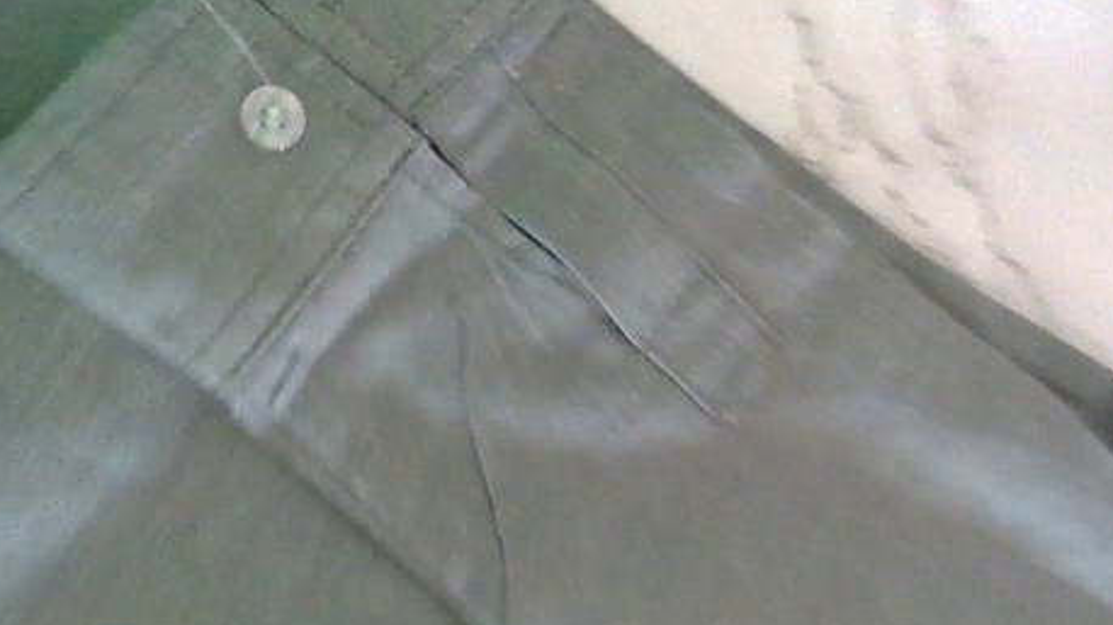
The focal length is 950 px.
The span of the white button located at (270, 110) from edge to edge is 12 mm.
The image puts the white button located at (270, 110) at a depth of 187 mm.
